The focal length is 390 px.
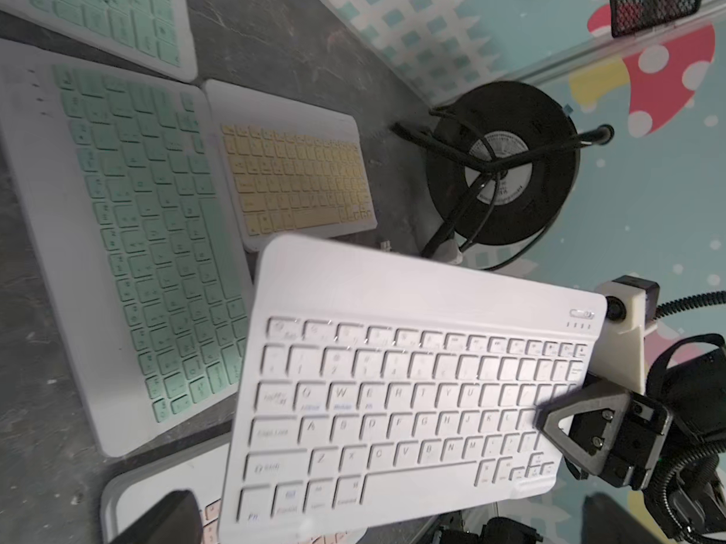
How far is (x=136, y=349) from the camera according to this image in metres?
0.28

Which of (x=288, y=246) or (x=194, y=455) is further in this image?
(x=194, y=455)

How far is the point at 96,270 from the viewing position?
0.889 ft

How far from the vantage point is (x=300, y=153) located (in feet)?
1.51

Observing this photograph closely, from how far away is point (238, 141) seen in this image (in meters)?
0.39

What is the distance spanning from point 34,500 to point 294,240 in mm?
213

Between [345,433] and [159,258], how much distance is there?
0.668 ft

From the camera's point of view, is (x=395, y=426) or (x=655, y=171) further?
(x=655, y=171)

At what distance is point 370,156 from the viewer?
60.0 cm

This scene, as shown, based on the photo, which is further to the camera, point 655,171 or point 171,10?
point 655,171

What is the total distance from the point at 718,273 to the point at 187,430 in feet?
2.71

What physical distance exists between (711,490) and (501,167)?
0.43 meters

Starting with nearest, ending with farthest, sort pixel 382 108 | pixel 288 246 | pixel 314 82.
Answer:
pixel 288 246
pixel 314 82
pixel 382 108

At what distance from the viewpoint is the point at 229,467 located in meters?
0.17

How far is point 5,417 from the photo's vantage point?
223mm

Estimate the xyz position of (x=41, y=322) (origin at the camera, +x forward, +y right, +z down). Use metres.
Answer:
(0.244, -0.189, 0.029)

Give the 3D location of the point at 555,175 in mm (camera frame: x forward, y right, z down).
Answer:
(572, 286, -133)

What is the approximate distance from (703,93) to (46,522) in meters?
0.99

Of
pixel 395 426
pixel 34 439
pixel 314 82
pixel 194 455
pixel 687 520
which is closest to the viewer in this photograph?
pixel 395 426

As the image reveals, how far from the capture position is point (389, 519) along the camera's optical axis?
210mm

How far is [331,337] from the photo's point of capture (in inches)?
7.09

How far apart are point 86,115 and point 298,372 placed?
236 millimetres

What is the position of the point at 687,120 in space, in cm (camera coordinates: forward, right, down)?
(68.1, 58.0, -25.2)
